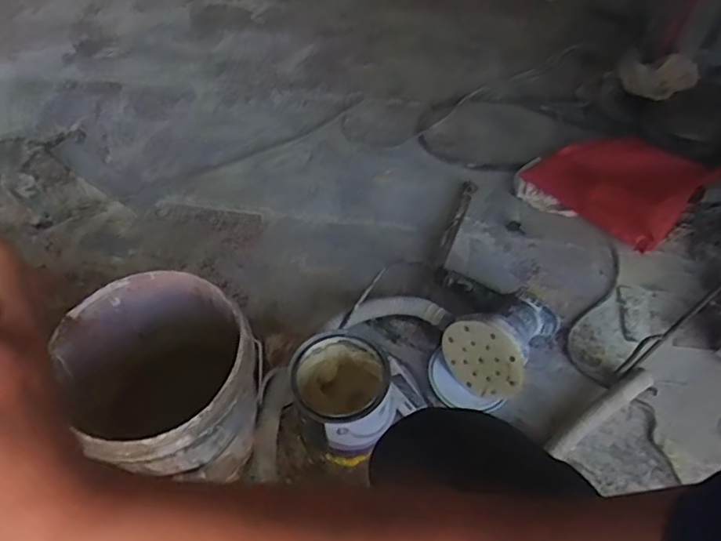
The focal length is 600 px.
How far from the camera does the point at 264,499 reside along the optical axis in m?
0.331

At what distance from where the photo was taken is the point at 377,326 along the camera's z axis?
1.075 meters

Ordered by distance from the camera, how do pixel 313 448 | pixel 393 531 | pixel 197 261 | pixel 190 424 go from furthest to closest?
pixel 197 261, pixel 313 448, pixel 190 424, pixel 393 531

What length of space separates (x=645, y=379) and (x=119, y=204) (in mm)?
1094

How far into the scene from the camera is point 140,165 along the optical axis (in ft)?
4.585

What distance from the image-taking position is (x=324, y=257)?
120.8cm

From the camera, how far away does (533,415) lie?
996mm

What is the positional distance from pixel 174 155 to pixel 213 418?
33.00 inches

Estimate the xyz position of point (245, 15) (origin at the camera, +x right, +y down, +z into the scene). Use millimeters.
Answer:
(-344, -763, 1792)

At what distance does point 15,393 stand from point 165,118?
1.325m

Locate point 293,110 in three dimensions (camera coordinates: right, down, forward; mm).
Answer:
(-164, -393, 1467)

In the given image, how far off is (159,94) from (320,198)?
575mm

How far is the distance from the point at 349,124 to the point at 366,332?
2.003 ft

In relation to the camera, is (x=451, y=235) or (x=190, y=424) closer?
(x=190, y=424)

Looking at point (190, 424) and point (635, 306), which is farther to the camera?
point (635, 306)

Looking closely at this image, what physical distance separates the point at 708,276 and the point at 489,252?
0.410 m

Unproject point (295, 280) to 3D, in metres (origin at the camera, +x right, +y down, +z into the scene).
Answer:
(-0.129, 0.019, 1.179)

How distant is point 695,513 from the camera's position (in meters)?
0.294

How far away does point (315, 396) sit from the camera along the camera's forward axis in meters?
0.971

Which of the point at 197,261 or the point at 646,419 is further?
the point at 197,261

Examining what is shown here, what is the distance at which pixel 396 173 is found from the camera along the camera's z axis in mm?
1328

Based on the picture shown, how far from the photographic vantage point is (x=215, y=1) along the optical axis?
185.1 cm

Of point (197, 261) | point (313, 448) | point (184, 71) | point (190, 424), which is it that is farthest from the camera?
point (184, 71)
